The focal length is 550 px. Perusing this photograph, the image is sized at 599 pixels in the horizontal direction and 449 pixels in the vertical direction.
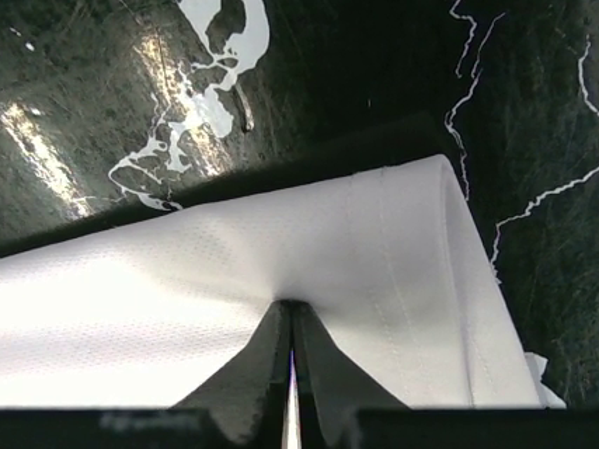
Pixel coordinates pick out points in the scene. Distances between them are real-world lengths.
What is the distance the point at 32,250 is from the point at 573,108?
13.4 cm

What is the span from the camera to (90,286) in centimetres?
14.5

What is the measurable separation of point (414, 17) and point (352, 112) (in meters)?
0.022

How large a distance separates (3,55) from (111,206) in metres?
0.040

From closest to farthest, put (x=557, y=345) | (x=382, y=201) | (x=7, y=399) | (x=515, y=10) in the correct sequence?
1. (x=515, y=10)
2. (x=382, y=201)
3. (x=557, y=345)
4. (x=7, y=399)

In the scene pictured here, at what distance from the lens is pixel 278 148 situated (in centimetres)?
12.1

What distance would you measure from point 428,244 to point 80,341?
0.102 metres

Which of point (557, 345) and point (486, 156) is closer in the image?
point (486, 156)

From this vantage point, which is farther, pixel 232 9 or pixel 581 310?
pixel 581 310

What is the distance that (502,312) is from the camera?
0.456 ft

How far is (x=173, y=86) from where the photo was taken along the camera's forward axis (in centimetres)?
11.4

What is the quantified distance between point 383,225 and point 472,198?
21mm

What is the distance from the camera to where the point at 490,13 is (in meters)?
0.101

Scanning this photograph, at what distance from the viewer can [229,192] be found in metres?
0.129

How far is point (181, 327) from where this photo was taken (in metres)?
0.152

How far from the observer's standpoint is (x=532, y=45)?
0.103 meters

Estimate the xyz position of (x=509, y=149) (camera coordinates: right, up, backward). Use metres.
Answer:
(0.044, 0.016, -0.116)

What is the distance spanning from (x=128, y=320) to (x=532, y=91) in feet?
0.378

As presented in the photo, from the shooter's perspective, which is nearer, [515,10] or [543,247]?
[515,10]

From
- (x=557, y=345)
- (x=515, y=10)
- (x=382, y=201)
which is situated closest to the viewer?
(x=515, y=10)

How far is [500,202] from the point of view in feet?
0.407

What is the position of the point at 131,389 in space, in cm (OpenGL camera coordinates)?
(-5.2, -5.1, -16.8)

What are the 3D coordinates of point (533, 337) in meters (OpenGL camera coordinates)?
(0.064, -0.031, -0.148)
